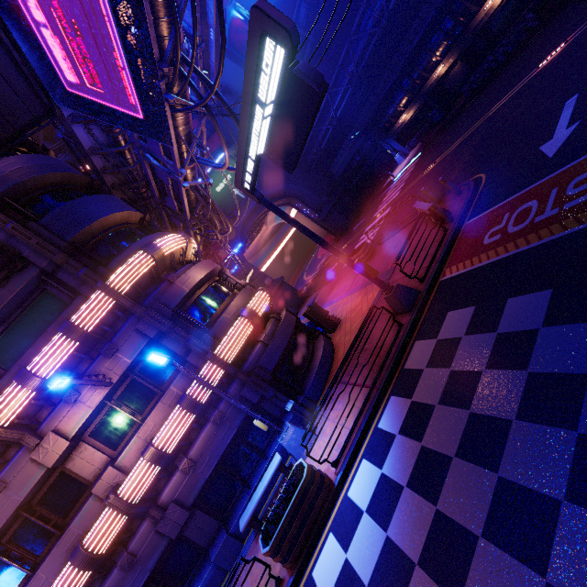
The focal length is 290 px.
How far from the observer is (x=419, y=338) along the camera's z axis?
880 centimetres

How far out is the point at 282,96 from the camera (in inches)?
234

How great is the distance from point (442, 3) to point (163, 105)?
20.6 metres

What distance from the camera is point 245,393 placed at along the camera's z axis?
11492 millimetres

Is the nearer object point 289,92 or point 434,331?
point 289,92

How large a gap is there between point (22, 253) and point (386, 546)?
14.2 m

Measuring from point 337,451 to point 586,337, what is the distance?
655 cm

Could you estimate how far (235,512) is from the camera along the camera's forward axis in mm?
10898

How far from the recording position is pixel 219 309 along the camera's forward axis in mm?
12953

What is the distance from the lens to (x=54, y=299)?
448 inches

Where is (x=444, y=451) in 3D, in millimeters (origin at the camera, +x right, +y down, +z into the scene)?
(2924, 3066, 5688)

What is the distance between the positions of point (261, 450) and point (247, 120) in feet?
37.7

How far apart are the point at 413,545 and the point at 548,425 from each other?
3053 mm

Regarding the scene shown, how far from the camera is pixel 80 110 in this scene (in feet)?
36.2

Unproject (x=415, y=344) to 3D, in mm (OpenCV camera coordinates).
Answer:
(3670, 1526, 8797)

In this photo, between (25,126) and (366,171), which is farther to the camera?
(366,171)

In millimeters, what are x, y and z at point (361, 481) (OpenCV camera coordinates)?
(1693, 4648, 7273)

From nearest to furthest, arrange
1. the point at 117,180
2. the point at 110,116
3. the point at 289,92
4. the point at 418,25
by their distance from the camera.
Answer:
the point at 289,92, the point at 110,116, the point at 117,180, the point at 418,25

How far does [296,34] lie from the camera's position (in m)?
5.02

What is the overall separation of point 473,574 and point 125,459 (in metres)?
10.5

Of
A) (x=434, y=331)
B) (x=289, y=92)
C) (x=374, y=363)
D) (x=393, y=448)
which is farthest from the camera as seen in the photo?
(x=374, y=363)

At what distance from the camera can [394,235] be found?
17.3 m

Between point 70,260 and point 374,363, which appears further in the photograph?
point 70,260
